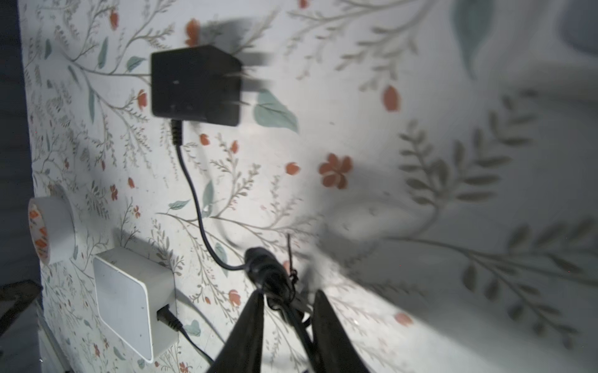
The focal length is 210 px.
> For the gripper to avoid the black adapter at pixel (195, 85), is the correct image-space direction down or up?
Down
> in the photo, which way should the gripper shift sideways to get out of the way of the black adapter at pixel (195, 85)?
Right
> Would reaching the black plug at pixel (164, 315) require the gripper fingertips to move farther than 8 cm in a straight line?
Yes
> would the black plug at pixel (164, 315) travel farther from the camera or closer to it on its way to the black adapter at pixel (195, 85)?
Closer
